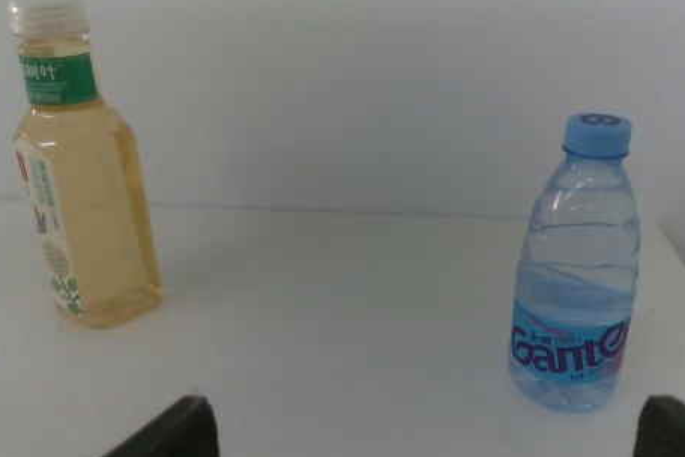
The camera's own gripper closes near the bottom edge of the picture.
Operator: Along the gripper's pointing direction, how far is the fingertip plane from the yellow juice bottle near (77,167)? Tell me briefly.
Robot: 11.6 in in the pointing direction.
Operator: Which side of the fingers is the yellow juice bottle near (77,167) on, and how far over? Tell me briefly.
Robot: 7.5 in to the left, approximately.
